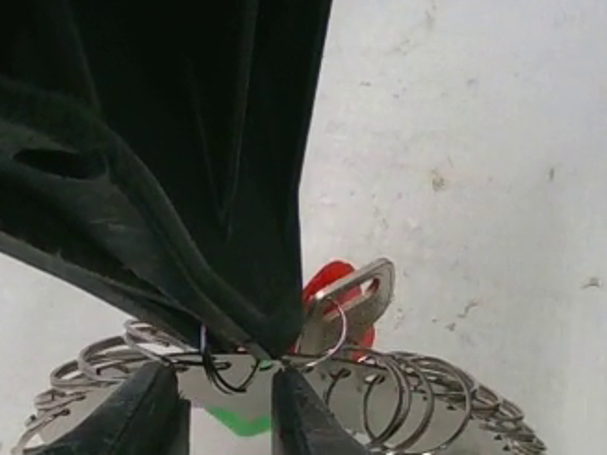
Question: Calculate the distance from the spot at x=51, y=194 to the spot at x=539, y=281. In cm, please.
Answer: 23.4 cm

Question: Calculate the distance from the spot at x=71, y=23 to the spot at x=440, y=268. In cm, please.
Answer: 23.9 cm

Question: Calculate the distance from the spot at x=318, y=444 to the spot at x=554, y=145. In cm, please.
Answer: 25.3 cm

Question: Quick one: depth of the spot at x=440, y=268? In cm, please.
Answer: 29.9 cm

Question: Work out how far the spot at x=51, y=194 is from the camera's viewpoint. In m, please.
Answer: 0.085 m

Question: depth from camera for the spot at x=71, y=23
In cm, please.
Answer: 7.3 cm

